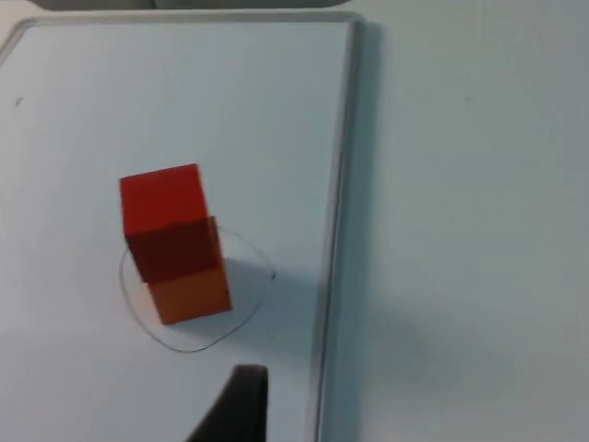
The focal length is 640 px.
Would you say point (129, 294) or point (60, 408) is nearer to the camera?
point (60, 408)

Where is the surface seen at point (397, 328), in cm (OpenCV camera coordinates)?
(7.1, 7.4, 44.2)

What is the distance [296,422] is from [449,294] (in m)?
0.14

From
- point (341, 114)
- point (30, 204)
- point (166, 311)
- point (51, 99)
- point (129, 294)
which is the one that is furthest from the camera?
point (51, 99)

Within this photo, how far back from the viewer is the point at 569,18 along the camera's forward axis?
668mm

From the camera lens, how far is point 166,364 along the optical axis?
1.429ft

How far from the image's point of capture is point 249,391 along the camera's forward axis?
0.10m

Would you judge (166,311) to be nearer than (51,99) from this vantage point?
Yes

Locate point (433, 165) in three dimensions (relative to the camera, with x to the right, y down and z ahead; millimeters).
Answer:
(116, -47, 545)

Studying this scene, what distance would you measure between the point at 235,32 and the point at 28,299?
14.57 inches

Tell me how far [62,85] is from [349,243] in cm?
36.3

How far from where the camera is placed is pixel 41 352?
45.1 centimetres

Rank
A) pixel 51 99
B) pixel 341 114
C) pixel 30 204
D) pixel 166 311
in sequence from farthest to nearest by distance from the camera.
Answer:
pixel 51 99, pixel 341 114, pixel 30 204, pixel 166 311

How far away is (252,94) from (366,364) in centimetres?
31.0

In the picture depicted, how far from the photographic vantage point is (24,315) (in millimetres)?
474

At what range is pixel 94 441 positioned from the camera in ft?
1.32

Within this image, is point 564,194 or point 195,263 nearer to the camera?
point 195,263

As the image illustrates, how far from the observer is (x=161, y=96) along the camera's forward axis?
63.9 centimetres

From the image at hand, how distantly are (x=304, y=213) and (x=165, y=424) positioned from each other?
0.20m

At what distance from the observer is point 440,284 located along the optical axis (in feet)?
1.52

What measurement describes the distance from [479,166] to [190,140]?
25.5 cm

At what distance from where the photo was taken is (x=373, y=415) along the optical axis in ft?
1.32

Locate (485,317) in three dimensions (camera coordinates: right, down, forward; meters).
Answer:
(0.131, 0.066, 0.441)
